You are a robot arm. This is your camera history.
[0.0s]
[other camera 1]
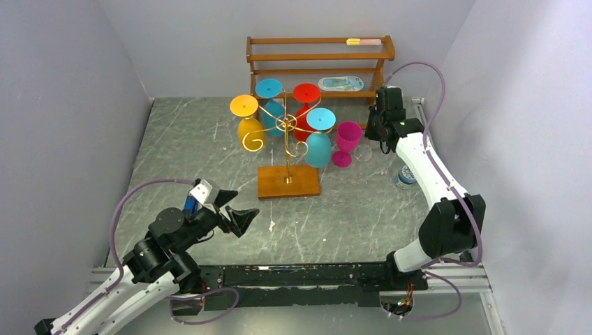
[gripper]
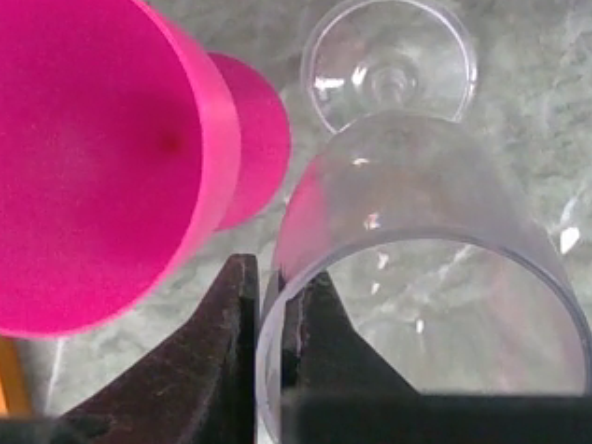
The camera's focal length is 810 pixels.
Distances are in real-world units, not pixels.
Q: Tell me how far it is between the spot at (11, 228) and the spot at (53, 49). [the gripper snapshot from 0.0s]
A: About 2.0 inches apart.
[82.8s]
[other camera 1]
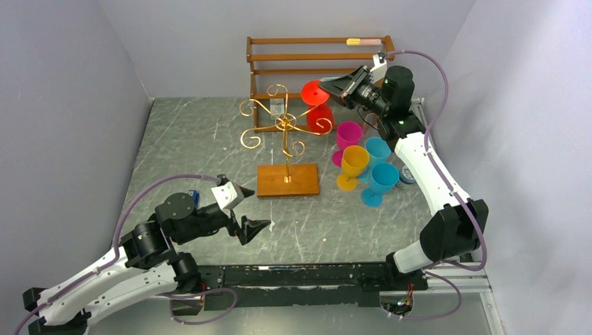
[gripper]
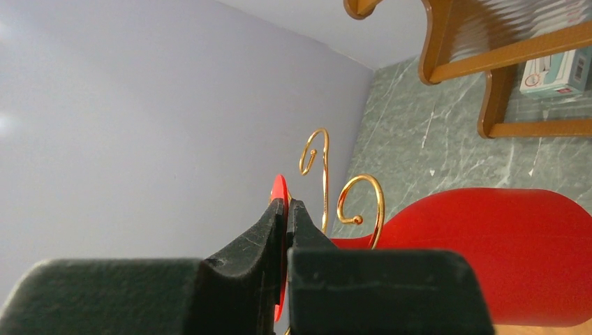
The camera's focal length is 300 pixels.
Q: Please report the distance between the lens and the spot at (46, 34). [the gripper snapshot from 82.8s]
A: 25.0 inches from the camera.
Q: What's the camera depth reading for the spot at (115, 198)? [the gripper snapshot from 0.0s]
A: That's 10.4 inches.
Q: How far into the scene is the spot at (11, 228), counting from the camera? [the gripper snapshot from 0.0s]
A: Estimated at 8.7 inches.
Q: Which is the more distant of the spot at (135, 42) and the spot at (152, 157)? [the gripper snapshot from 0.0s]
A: The spot at (152, 157) is farther.
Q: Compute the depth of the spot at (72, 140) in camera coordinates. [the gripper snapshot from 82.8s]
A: Roughly 26.3 inches from the viewpoint.
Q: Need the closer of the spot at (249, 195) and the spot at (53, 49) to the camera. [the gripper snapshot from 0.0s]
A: The spot at (53, 49) is closer.
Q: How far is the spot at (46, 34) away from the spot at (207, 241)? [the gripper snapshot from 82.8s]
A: It comes to 23.0 inches.
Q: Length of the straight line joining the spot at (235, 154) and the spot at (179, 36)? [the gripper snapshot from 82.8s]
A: My estimate is 12.3 inches.
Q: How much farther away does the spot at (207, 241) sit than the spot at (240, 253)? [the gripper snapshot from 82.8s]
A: 28.1 inches more distance.
